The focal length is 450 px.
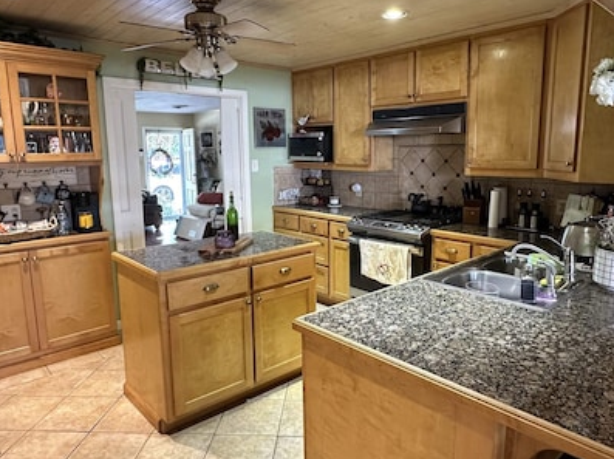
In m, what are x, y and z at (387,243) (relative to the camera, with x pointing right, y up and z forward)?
(0.64, -0.11, 3.55)

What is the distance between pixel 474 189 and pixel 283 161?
6.52 feet

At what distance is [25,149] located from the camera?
10.1 feet

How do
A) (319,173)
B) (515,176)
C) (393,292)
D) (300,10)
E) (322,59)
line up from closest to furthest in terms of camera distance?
1. (393,292)
2. (300,10)
3. (515,176)
4. (322,59)
5. (319,173)

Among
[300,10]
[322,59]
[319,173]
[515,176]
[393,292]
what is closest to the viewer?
[393,292]

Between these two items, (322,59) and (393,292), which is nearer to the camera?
(393,292)

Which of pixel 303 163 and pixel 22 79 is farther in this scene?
pixel 303 163

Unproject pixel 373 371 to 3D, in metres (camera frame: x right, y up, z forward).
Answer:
(0.20, -0.42, 1.35)

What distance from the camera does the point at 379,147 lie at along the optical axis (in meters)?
4.09

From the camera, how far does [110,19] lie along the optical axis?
294 cm

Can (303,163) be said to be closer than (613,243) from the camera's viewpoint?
No

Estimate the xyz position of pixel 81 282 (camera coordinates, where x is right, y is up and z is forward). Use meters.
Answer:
(-1.63, -0.38, 3.33)

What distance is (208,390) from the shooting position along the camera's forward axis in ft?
8.25

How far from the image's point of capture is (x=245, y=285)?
8.34 feet

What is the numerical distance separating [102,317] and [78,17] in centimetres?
210

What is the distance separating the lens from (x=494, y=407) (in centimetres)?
105

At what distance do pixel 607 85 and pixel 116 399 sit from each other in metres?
3.14

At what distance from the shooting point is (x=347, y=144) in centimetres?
426

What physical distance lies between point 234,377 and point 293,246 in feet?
2.70

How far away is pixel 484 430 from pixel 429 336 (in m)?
0.36

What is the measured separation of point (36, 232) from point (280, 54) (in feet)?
7.86

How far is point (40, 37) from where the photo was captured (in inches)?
124

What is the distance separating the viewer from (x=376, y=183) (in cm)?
447
